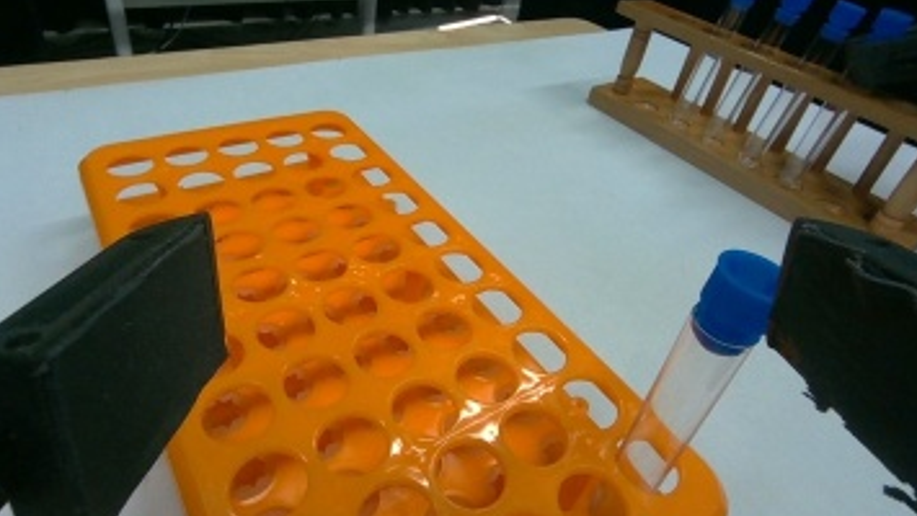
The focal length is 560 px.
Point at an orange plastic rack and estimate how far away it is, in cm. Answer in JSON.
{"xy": [409, 401], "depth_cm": 16.3}
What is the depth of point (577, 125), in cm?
43.4
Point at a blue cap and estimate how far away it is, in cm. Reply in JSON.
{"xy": [732, 310], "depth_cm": 11.5}
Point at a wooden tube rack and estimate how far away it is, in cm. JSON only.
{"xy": [835, 199], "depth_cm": 36.6}
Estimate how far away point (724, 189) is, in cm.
38.6
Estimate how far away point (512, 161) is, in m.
0.377
